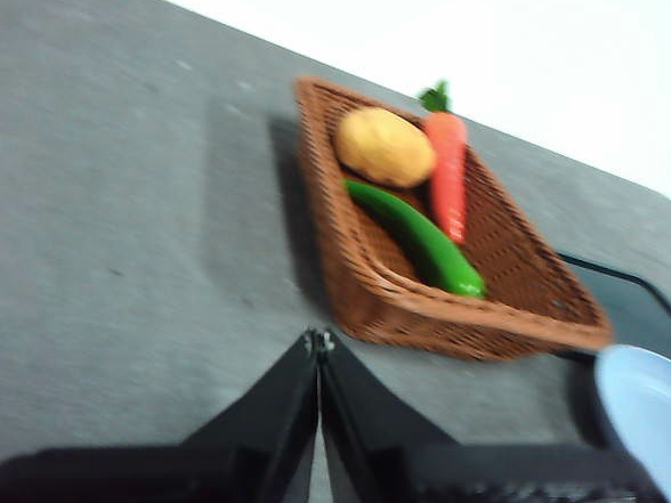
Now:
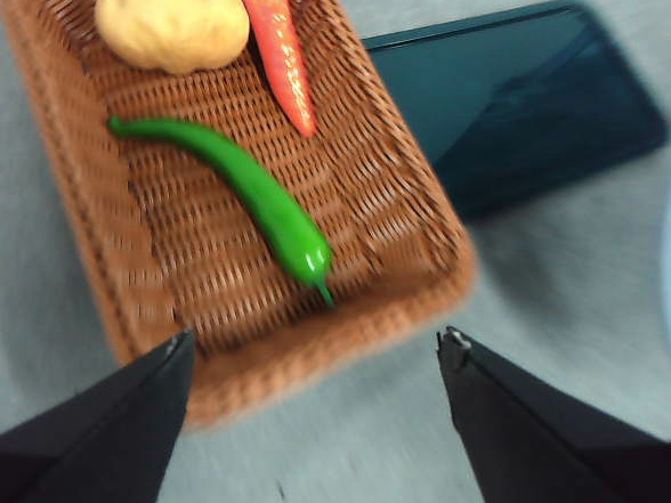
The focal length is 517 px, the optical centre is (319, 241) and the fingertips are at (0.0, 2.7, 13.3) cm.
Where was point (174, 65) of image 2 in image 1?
[376, 167]
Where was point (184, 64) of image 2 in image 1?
[385, 168]
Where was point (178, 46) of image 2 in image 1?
[390, 150]
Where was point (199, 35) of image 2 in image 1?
[405, 150]
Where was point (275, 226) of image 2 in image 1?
[439, 260]
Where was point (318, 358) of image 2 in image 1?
[478, 312]
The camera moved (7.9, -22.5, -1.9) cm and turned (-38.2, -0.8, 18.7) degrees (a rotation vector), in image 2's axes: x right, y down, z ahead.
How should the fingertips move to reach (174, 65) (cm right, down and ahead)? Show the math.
In image 1: (376, 167)
Lens distortion: small
Corrected for the turn = (376, 167) rotated by (38.2, 0.8, -18.7) degrees = (297, -320)
Shift in y = -320 - 65 = -385 px
Pixels from centre = -320 - 241 = -561 px
Depth = (focal length × move down - pixels from centre × move ahead) / shift = (517 × (-22.5) - (-561) × (-1.9)) / (-385) = (-11632.5 - 1065.9) / (-385) = -12698.4 / (-385) = 33.0 cm
Right of the camera = (x - centre x) × depth / focal length = (174 - 319) × 33.0 / 517 = -9.3 cm
Down from the camera = (y - centre y) × depth / focal length = (65 - 241) × 33.0 / 517 = -11.2 cm
From the fingertips = (right, down, depth) - fingertips = (-9.3, -11.2, 33.0) - (0.0, 2.7, 13.3) = (-9.3, -13.9, 19.7) cm
Between the fingers? no
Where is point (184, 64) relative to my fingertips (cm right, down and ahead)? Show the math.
In image 1: (385, 168)
Lens distortion: small
Corrected for the turn = (385, 168) rotated by (38.2, 0.8, -18.7) degrees = (310, -324)
Shift in y = -324 - 64 = -388 px
Pixels from centre = -324 - 241 = -565 px
Depth = (focal length × move down - pixels from centre × move ahead) / shift = (517 × (-22.5) - (-565) × (-1.9)) / (-388) = (-11632.5 - 1073.5) / (-388) = -12706 / (-388) = 32.7 cm
Right of the camera = (x - centre x) × depth / focal length = (184 - 319) × 32.7 / 517 = -8.5 cm
Down from the camera = (y - centre y) × depth / focal length = (64 - 241) × 32.7 / 517 = -11.2 cm
From the fingertips = (right, down, depth) - fingertips = (-8.5, -11.2, 32.7) - (0.0, 2.7, 13.3) = (-8.5, -13.9, 19.4) cm
Between the fingers? no
